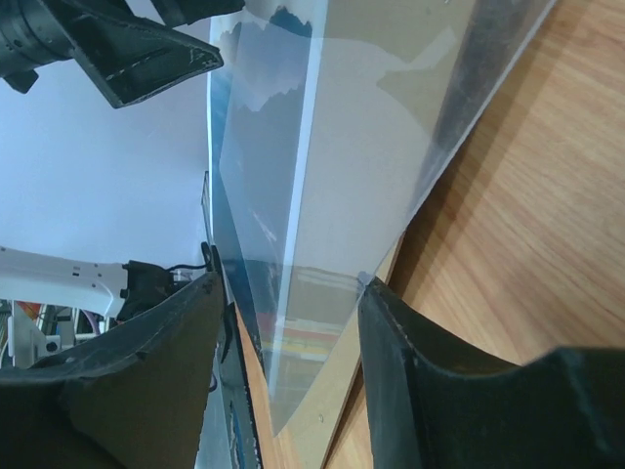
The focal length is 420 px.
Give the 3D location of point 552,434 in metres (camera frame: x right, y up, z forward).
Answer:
(0.018, -0.015, 0.032)

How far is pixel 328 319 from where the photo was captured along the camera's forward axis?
0.855 feet

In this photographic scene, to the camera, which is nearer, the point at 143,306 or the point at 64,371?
the point at 64,371

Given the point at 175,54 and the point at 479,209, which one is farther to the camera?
the point at 175,54

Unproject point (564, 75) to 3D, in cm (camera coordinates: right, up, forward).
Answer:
(7.7, 4.9, 12.9)

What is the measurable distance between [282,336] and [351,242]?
133mm

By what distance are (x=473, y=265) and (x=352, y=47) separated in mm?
122

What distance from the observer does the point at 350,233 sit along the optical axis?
0.23 meters

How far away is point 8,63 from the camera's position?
31.1 centimetres

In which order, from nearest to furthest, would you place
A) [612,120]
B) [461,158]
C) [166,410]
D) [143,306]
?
[166,410] < [612,120] < [461,158] < [143,306]

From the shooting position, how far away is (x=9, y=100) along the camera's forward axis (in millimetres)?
671

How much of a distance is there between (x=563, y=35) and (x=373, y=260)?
123 millimetres

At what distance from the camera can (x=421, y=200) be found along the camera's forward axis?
0.605ft

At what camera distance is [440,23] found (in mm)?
165

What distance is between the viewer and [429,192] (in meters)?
0.18

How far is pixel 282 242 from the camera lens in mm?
313

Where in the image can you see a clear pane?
(351,147)
